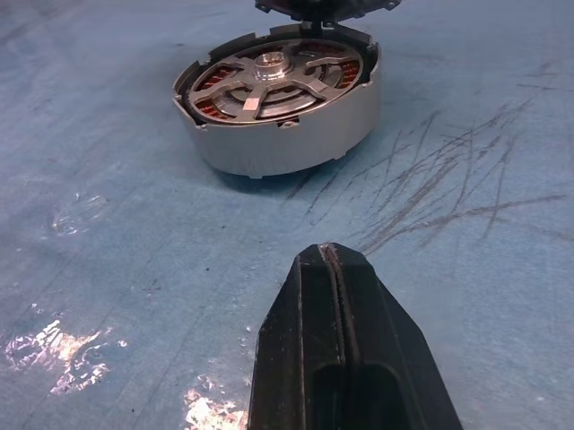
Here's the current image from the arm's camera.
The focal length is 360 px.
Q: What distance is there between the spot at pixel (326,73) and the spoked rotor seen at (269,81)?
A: 2.6 centimeters.
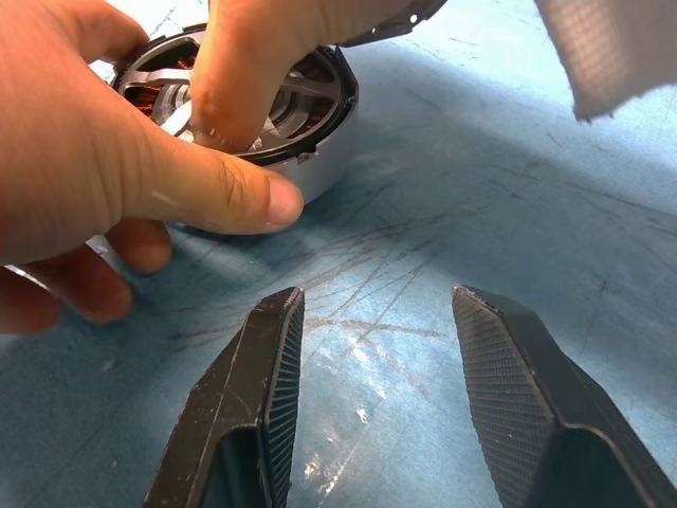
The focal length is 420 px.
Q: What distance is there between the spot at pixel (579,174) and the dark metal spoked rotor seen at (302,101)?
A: 12.7 centimeters.
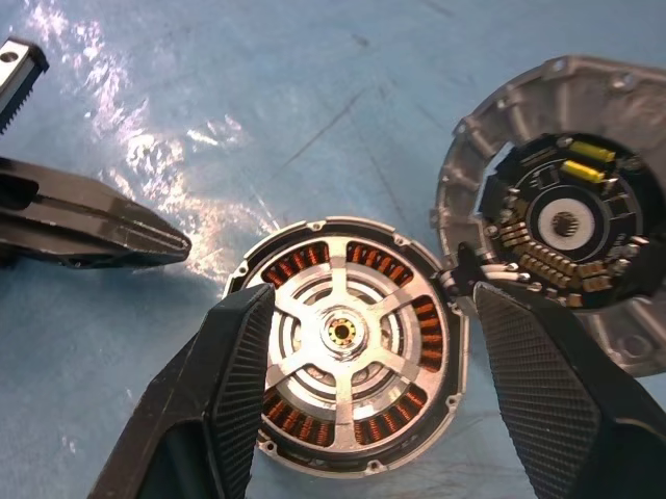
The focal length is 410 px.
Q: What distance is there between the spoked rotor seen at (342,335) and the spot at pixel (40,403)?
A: 12.5 centimeters.
